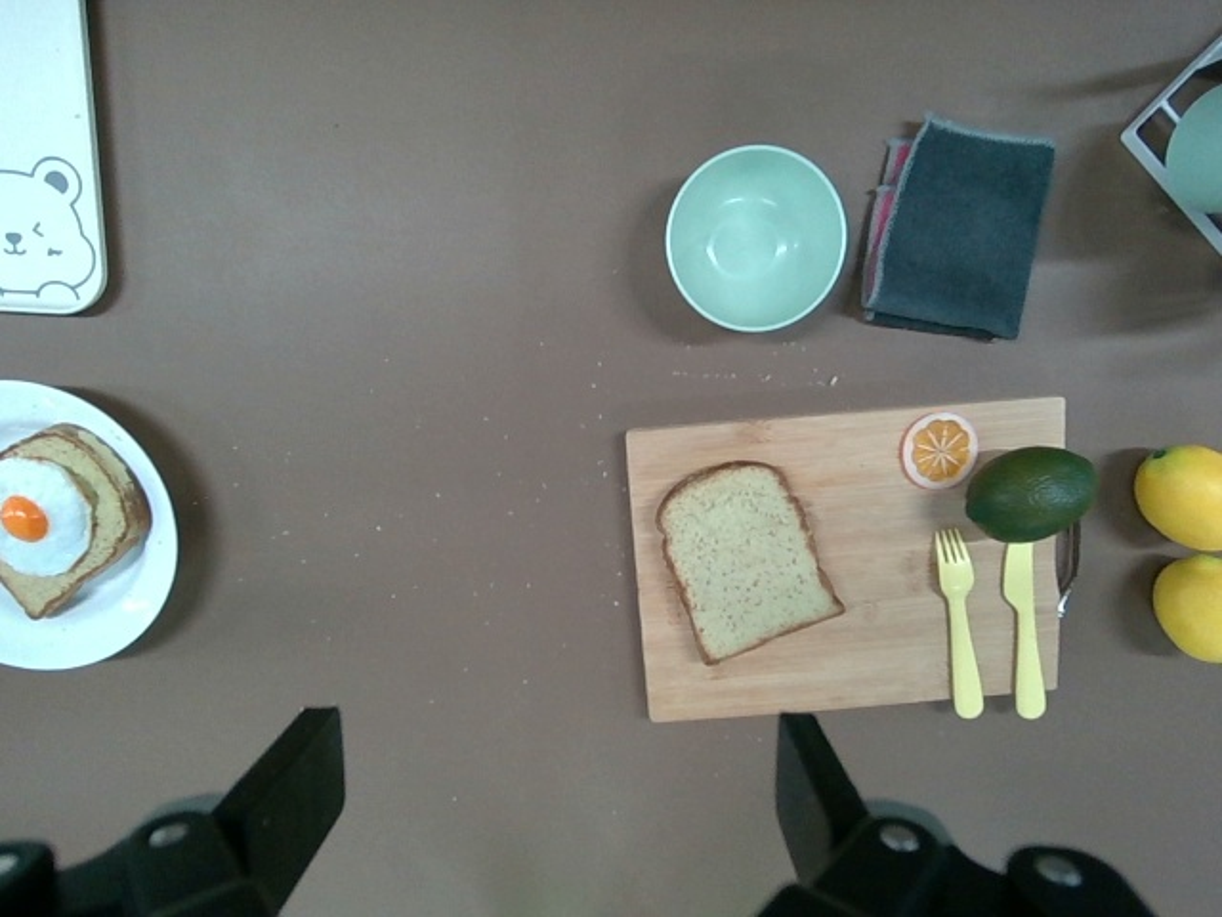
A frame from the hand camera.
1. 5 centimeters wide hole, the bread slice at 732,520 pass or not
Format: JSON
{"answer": false}
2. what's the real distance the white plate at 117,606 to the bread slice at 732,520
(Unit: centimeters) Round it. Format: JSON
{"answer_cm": 48}
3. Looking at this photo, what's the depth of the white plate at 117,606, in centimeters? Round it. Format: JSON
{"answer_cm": 57}
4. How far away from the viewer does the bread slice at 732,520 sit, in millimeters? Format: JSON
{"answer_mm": 544}
